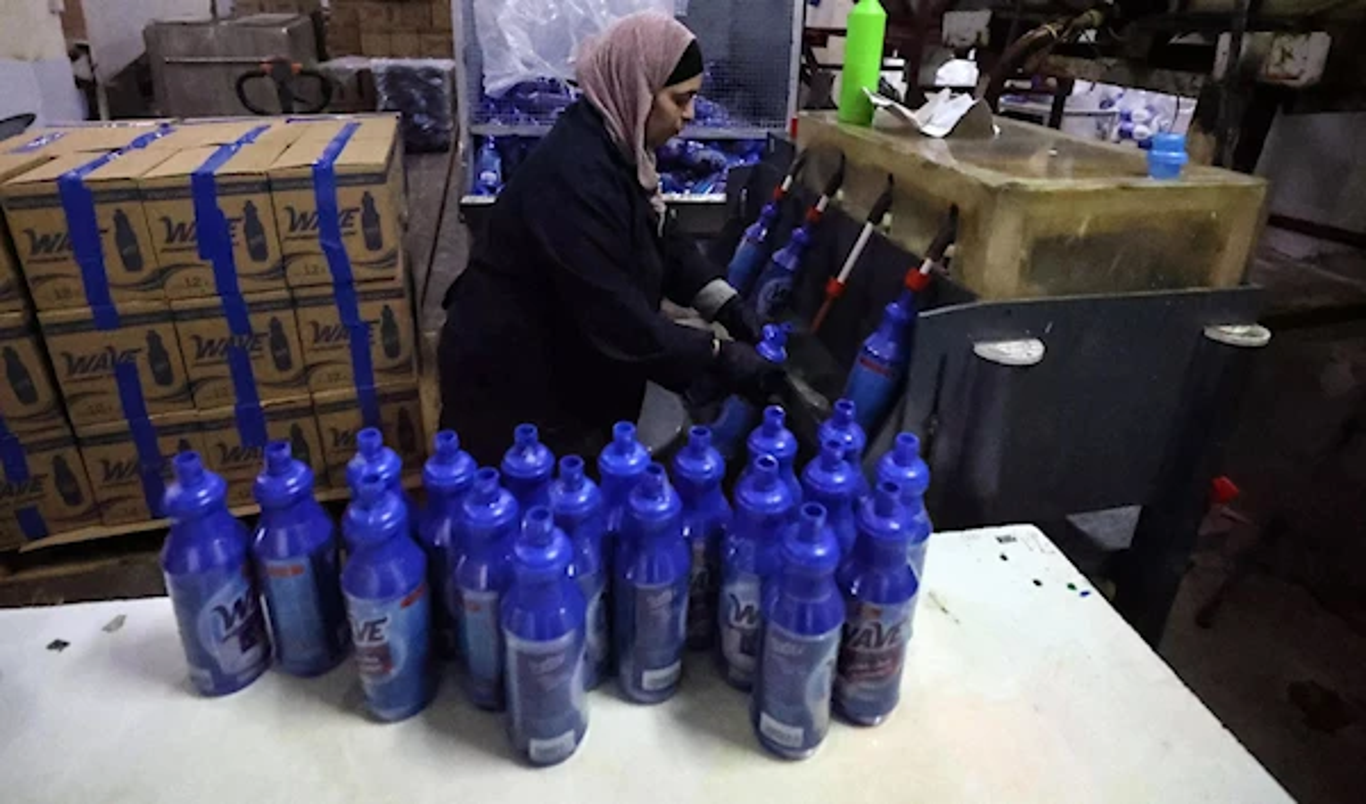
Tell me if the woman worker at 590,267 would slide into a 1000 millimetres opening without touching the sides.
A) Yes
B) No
A

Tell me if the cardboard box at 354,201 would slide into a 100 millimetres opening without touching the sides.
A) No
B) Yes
A

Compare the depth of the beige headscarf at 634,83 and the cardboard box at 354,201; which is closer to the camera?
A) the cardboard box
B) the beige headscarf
B

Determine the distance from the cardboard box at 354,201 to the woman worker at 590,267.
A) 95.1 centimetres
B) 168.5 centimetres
A

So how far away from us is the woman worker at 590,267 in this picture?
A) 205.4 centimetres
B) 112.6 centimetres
A

